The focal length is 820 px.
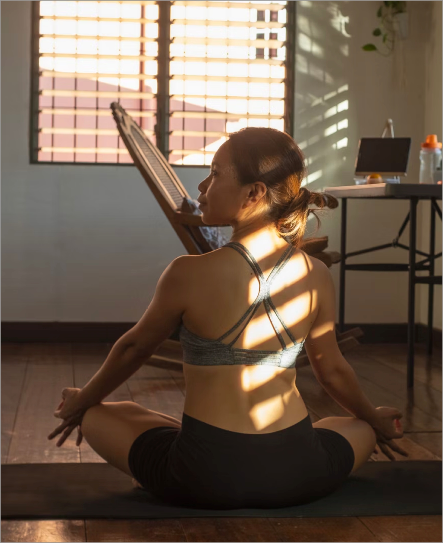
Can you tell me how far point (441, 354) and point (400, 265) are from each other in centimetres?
69

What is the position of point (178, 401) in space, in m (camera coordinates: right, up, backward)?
(-0.16, -0.48, -3.04)

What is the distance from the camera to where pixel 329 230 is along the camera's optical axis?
185 inches

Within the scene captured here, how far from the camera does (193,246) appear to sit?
10.9 feet

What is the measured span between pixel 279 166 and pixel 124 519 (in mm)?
784

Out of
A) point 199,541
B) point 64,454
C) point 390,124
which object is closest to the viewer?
point 199,541

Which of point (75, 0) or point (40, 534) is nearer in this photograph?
point (40, 534)

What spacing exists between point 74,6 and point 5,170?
98 cm

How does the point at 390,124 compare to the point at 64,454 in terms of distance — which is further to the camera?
the point at 390,124

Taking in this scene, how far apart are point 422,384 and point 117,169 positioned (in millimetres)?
2072

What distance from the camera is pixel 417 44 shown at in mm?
4691

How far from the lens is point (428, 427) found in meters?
2.66

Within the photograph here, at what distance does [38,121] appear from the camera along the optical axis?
4.48 metres

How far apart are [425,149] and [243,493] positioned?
8.13 ft

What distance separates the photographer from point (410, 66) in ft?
15.4

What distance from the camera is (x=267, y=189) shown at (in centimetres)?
157

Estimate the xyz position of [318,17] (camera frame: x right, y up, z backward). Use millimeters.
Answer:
(542, 1426, -4598)

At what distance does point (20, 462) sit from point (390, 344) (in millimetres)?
2928

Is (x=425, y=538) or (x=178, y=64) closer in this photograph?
(x=425, y=538)

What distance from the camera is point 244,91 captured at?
471cm

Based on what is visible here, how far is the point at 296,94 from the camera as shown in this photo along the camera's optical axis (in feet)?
15.2

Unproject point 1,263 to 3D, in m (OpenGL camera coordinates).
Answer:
(-1.19, 0.04, -4.43)

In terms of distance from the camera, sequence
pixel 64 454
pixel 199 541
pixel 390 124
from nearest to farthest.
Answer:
pixel 199 541, pixel 64 454, pixel 390 124
